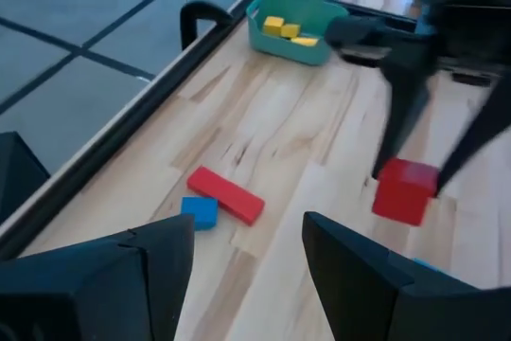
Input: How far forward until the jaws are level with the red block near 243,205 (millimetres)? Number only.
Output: 213
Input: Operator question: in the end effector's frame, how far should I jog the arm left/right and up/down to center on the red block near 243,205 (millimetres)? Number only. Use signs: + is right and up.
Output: 15, -94
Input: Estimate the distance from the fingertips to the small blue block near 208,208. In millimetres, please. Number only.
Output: 225
